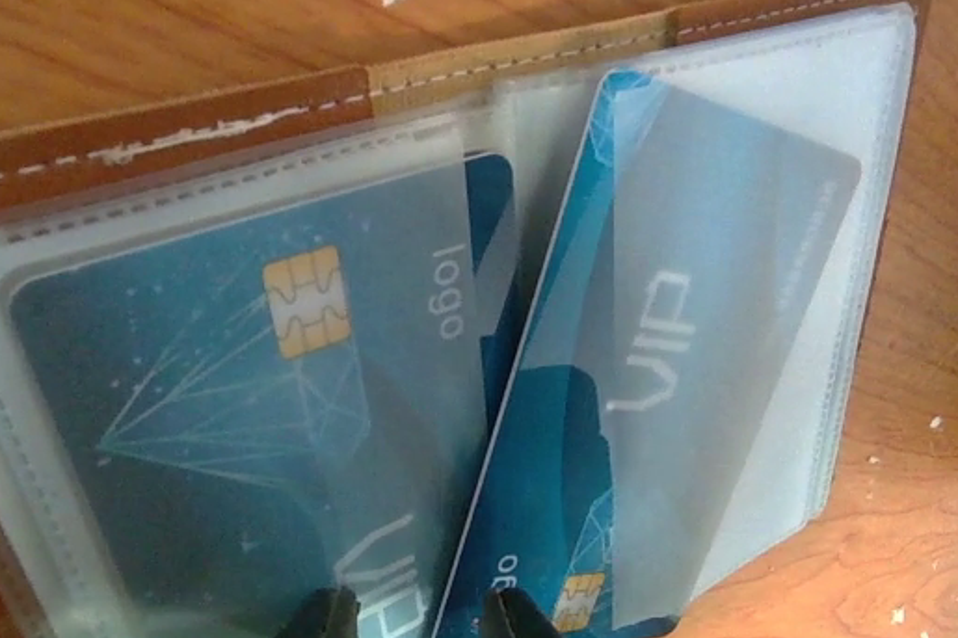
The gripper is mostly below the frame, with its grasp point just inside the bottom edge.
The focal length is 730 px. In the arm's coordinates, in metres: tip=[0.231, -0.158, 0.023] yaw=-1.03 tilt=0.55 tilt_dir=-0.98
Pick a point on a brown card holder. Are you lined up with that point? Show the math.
Brown card holder: pixel (97, 151)
Going straight down, the gripper lands at: (392, 605)
Gap right in the image ≈ -0.027 m
Gap up in the image ≈ 0.062 m
Image right, in the arm's axes = (cos(yaw), sin(yaw)) = (cos(-1.03), sin(-1.03)) = (0.515, -0.857)
Image up, in the arm's axes = (-sin(yaw), cos(yaw)) = (0.857, 0.515)
Move = gap right · image right + gap up · image up = -0.027 · (0.515, -0.857) + 0.062 · (0.857, 0.515) = (0.039, 0.055) m
New position = tip + move = (0.231, -0.158) + (0.039, 0.055) = (0.270, -0.103) m
Distance to move = √(0.039² + 0.055²) = 0.067 m
Lined up (within 0.02 m)? 0.067 ≥ 0.02, so no
